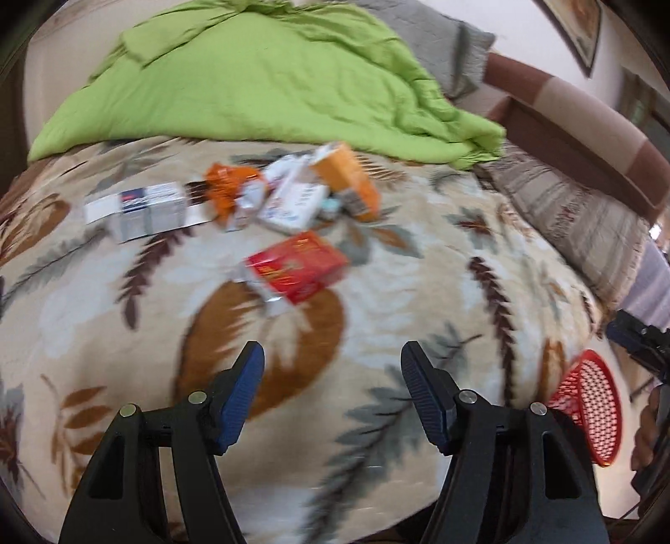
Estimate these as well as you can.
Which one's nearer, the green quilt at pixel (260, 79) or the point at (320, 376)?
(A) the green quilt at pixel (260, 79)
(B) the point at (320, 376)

(B)

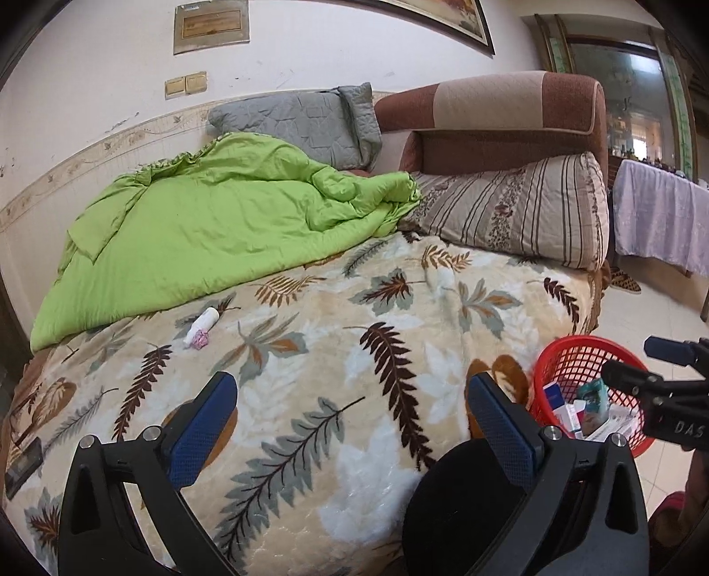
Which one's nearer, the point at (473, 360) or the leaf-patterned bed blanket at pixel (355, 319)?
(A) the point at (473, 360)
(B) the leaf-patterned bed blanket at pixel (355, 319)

(A)

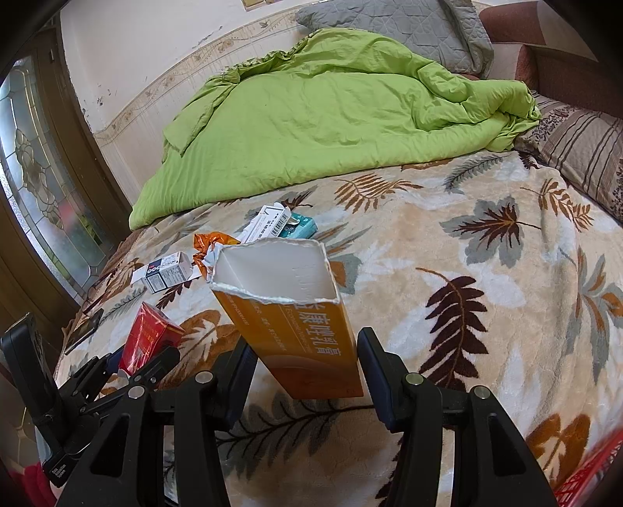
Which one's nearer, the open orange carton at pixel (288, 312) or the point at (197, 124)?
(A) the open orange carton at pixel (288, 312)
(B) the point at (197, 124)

(A)

